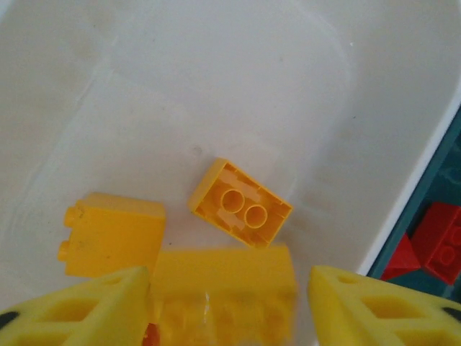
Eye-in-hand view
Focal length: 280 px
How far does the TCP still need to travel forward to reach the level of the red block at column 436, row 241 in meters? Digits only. 0.085
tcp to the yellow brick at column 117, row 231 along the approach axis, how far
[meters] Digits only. 0.034
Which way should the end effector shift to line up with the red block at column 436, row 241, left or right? right
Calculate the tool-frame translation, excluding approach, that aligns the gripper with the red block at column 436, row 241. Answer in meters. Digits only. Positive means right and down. (0.144, 0.054)
